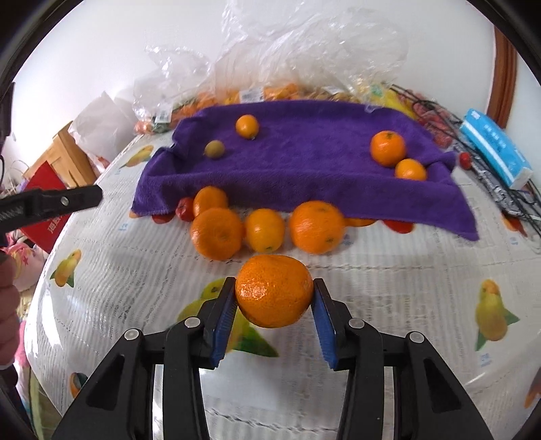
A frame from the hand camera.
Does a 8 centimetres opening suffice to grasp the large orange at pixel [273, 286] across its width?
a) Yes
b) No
a)
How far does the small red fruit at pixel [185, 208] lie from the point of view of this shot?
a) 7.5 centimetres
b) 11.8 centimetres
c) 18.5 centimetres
c)
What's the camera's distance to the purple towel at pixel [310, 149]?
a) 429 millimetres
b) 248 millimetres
b)
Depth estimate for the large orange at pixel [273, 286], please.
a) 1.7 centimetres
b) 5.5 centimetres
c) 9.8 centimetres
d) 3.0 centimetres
c)
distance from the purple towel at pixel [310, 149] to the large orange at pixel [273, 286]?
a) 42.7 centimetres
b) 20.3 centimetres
b)
